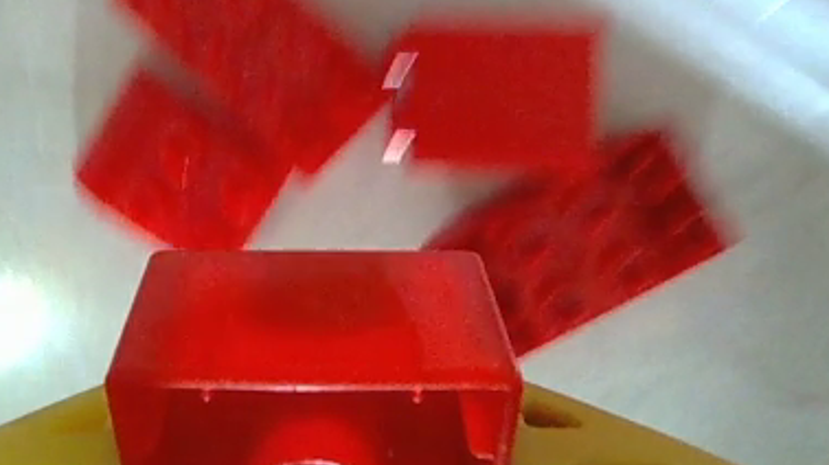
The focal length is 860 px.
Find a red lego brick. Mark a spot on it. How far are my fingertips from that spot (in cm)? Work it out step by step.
Where the fingertips would meet: at (317, 431), depth ~ 9.3 cm
Red lego brick: at (336, 393), depth ~ 6.4 cm
Ahead = object depth - fingertip depth = 6.4 - 9.3 = -2.9 cm
Right of the fingertips ~ 0.1 cm
Down from the fingertips ~ -1.4 cm
Distance = sqrt(ahead**2 + right**2 + down**2) = sqrt((-2.9)**2 + 0.1**2 + (-1.4)**2) = 3.2 cm
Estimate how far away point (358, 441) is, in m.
0.064
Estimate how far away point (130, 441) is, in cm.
6.6
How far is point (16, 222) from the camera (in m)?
0.223
